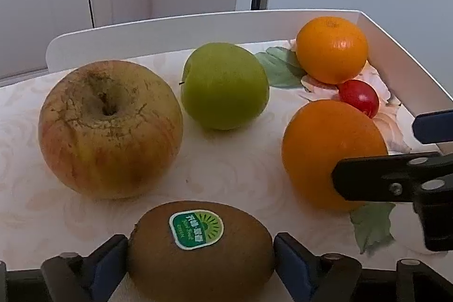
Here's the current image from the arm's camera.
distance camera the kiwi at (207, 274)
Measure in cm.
12.3 centimeters
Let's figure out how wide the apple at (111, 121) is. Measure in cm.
6.8 centimeters
